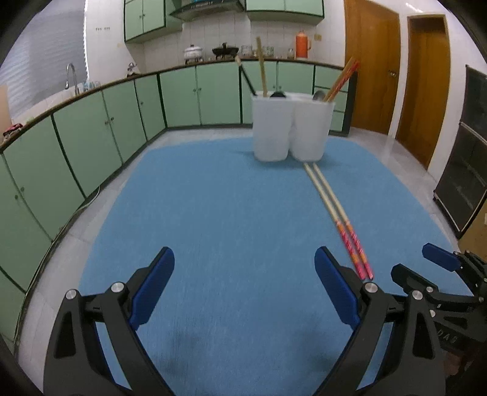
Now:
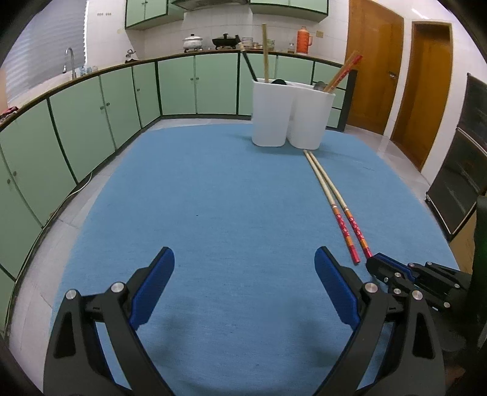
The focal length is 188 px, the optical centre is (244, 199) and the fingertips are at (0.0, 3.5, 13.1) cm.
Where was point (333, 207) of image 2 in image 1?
[333, 220]
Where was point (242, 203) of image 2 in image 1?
[244, 218]
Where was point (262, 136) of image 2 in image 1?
[264, 151]
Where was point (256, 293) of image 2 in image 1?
[258, 305]
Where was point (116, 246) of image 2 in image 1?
[124, 260]
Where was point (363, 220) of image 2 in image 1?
[362, 231]
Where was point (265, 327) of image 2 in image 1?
[267, 336]
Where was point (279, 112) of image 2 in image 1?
[279, 126]
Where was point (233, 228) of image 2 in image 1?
[236, 241]
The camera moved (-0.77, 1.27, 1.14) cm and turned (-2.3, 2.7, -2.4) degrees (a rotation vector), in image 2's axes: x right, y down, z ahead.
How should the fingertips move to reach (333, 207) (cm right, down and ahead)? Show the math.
Same point in image 1: (333, 220)
Lens distortion: too large to triangulate
Depth ≈ 22.6 cm
Right of the camera ≈ 11.6 cm
Down from the camera ≈ 1.1 cm
Offset = (right, down, depth) - fingertips = (11.6, 1.1, 22.6) - (0.0, 3.5, 13.1) = (11.6, -2.4, 9.5) cm
Between the fingers? no
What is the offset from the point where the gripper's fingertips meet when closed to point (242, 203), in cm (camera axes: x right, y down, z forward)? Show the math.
Same point in image 1: (244, 218)
Lens distortion: small
With the camera's turn undone = (244, 218) rotated by (2.3, -2.7, 2.4) degrees = (235, 210)
Shift in x = 235 - 242 = -7 px, too small to triangulate
Depth ≈ 23.0 cm
Right of the camera = (x - centre x) × depth / focal length = (242 - 244) × 23.0 / 188 = -0.2 cm
Down from the camera = (y - centre y) × depth / focal length = (203 - 199) × 23.0 / 188 = 0.5 cm
Offset = (right, down, depth) - fingertips = (-0.2, 0.5, 23.0) - (0.0, 3.5, 13.1) = (-0.2, -3.0, 9.9) cm
Between the fingers? no
